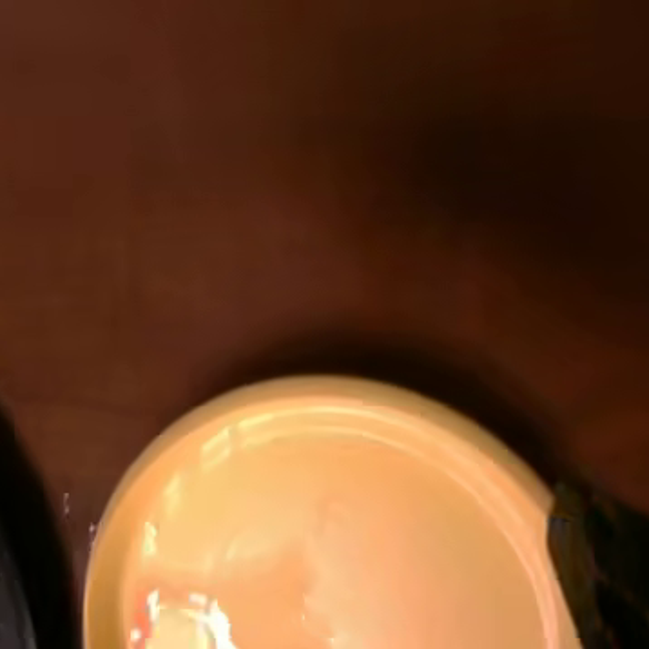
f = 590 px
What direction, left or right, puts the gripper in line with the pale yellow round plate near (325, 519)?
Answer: Looks like right.
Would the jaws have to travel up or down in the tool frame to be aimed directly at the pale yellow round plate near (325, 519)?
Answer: You'd move down.
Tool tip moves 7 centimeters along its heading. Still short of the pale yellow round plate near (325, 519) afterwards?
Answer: Yep.
